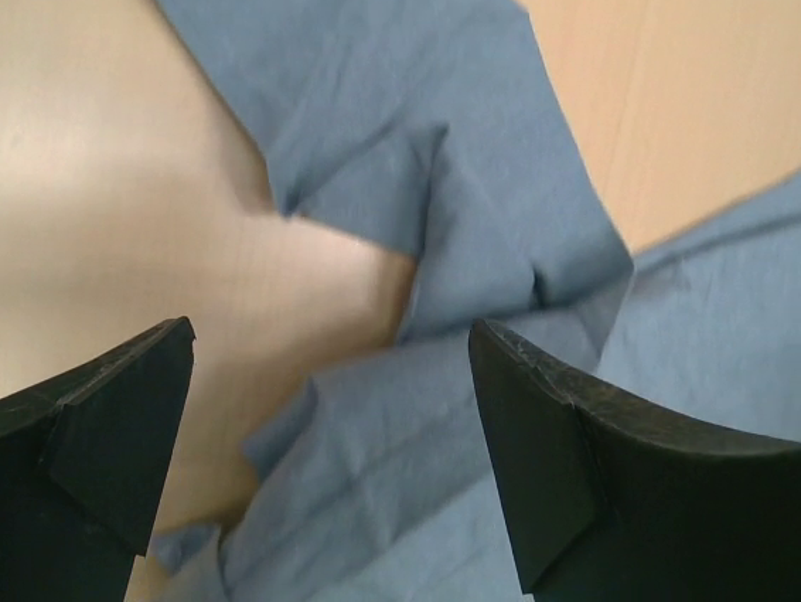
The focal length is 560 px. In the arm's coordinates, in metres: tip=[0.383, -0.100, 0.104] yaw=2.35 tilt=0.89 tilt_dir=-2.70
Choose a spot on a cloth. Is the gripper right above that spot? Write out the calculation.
Cloth: pixel (365, 48)
Where the gripper would land: (256, 295)
Error right in the picture ≈ 0.050 m
Error up in the picture ≈ 0.106 m
Picture right, in the arm's axes = (cos(yaw), sin(yaw)) = (cos(2.35), sin(2.35)) = (-0.703, 0.711)
Picture up, in the arm's axes = (-sin(yaw), cos(yaw)) = (-0.711, -0.703)
Move = error right × picture right + error up × picture up = 0.050 × (-0.703, 0.711) + 0.106 × (-0.711, -0.703) = (-0.111, -0.039) m
Target = tip + move = (0.383, -0.100) + (-0.111, -0.039) = (0.272, -0.139) m
Distance to move = √((-0.111)² + (-0.039)²) = 0.118 m
Lined up (within 0.02 m)? 0.118 ≥ 0.02, so no
